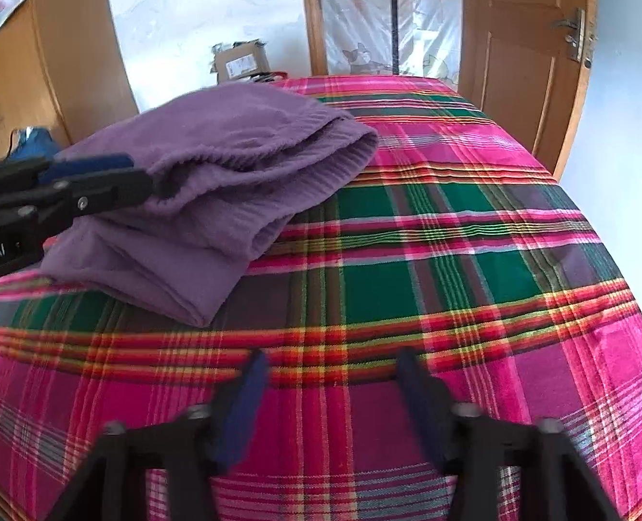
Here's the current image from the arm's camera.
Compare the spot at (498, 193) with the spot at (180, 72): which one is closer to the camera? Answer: the spot at (498, 193)
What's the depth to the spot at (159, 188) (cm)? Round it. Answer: 15 cm
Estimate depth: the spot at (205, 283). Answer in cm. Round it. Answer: 14 cm
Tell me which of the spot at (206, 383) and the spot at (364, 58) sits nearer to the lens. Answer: the spot at (206, 383)
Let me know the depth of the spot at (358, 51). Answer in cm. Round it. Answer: 136 cm
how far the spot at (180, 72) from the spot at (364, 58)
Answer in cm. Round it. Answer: 100 cm
